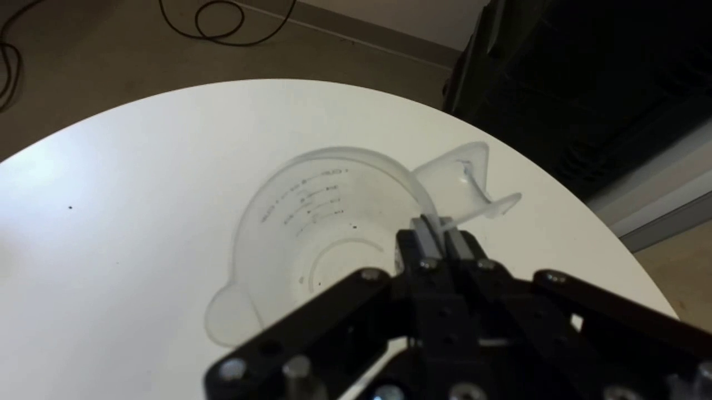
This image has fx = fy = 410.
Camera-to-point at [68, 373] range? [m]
roughly 0.381 meters

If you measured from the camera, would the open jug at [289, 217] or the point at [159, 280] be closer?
the open jug at [289, 217]

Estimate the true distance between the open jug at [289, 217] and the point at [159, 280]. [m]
roughly 0.282 meters

